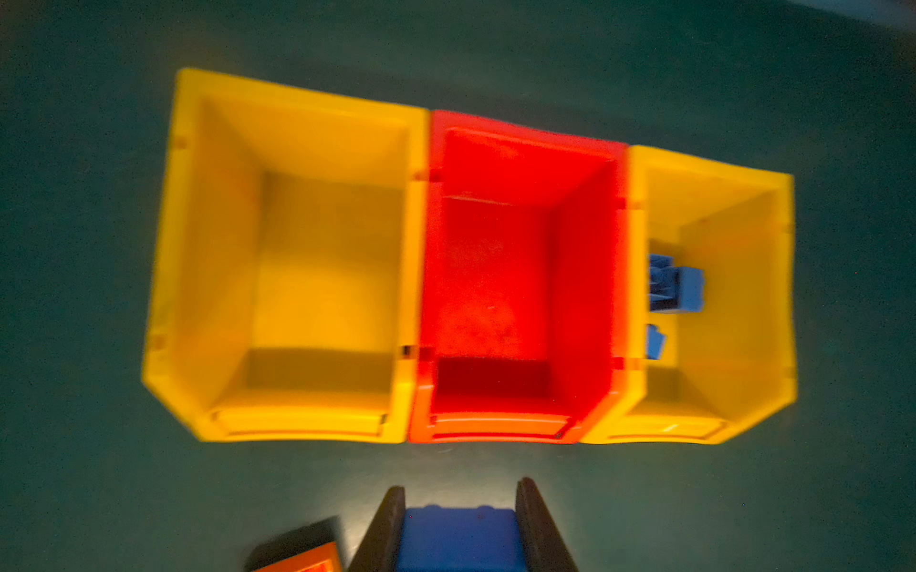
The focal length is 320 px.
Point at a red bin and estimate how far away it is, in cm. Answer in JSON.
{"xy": [523, 326], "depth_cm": 25.9}
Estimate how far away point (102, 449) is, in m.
0.209
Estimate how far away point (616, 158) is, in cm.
19.3
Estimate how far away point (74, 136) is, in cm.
21.7
